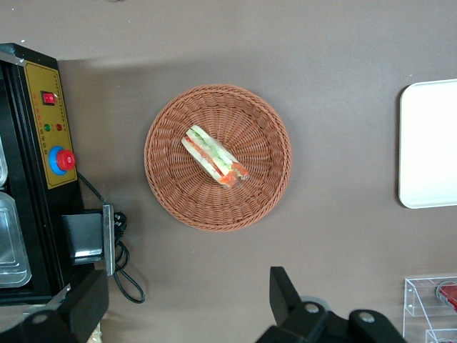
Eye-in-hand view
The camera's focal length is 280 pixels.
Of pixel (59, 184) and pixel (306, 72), pixel (306, 72) is lower.
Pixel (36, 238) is 14.4cm above the table.
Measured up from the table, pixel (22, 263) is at 13.1cm.
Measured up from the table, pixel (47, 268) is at 14.1cm.
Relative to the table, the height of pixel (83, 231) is 6.3cm.
